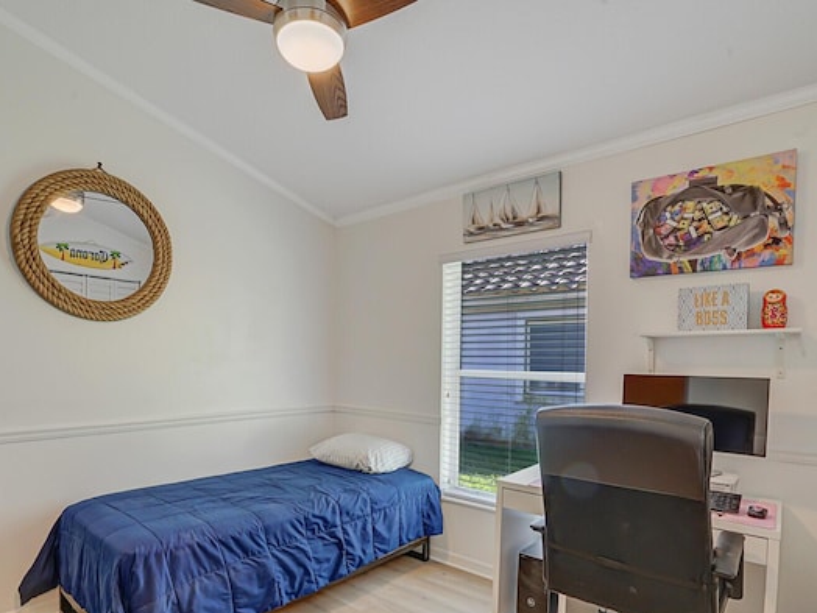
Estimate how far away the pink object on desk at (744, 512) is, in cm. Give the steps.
Endpoints: (713, 513), (781, 517)
Real size ≈ 25.2 cm
Size in the image = √((781 − 713)² + (517 − 513)²) = 68 px
Focal length ≈ 480 px
Distance = focal length × real size ÷ size in the image = 480 × 25.2 ÷ 68 = 177.9 cm
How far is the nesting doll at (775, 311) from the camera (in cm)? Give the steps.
Endpoints: (774, 288), (774, 329)
Real size ≈ 16.5 cm
Size in the image = 329 − 288 = 41 px
Distance = focal length × real size ÷ size in the image = 480 × 16.5 ÷ 41 = 193.2 cm
